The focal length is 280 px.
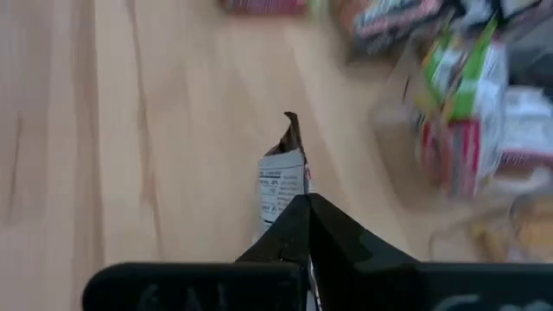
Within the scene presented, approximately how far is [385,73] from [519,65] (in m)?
0.177

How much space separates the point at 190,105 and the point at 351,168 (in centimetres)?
19.2

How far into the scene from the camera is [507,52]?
0.363 metres

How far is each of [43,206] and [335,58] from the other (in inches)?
14.21

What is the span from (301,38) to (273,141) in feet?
0.545

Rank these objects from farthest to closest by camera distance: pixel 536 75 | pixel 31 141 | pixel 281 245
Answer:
pixel 536 75 → pixel 31 141 → pixel 281 245

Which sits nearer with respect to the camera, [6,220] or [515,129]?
[6,220]

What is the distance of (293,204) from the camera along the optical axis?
9.3cm

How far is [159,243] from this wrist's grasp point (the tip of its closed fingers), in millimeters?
191

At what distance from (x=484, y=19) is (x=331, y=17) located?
0.189m

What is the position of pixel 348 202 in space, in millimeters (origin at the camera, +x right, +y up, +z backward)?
(75, -47, -293)

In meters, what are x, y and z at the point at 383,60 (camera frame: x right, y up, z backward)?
(0.148, 0.134, -0.387)

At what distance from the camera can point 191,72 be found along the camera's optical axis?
0.331 meters

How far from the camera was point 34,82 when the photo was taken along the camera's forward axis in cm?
29.5

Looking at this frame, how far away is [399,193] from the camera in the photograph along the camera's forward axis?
30.6cm

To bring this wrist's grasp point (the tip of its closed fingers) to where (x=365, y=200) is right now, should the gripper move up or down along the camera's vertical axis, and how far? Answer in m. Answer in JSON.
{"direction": "down", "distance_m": 0.028}

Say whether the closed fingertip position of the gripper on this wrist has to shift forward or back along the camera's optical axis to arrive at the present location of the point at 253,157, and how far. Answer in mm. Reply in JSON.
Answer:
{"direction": "forward", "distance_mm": 188}

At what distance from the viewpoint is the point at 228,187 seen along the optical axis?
280 millimetres

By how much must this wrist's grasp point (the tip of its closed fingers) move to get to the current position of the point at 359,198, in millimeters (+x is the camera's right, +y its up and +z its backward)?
(77, -25, -188)

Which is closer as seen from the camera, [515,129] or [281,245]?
[281,245]

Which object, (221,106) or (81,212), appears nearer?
(81,212)

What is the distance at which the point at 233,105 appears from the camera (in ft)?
1.049

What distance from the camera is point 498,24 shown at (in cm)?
33.0

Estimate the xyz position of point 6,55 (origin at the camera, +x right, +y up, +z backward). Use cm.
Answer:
(-29.7, 11.1, -30.3)

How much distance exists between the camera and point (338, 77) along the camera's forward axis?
0.362 m

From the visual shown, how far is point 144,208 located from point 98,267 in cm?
5.9

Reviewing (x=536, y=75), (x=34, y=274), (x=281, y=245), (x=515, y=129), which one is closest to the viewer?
(x=281, y=245)
